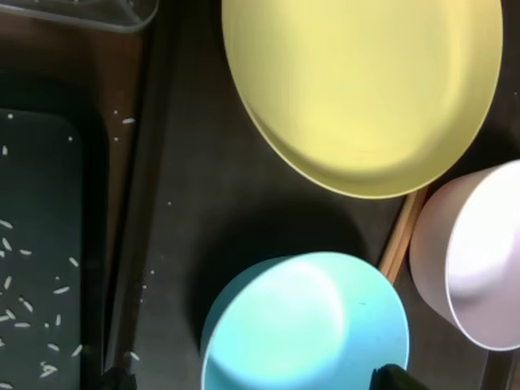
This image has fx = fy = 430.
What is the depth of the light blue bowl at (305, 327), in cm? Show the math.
Actual size ~ 11.5 cm
Edges: (203, 362), (407, 362)
Apparent size = 407 - 203 = 204 px
Depth = focal length * actual size / apparent size = 430 * 11.5 / 204 = 24.2 cm
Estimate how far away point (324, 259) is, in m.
0.229
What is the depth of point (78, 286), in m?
0.217
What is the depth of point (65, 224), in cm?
21.0
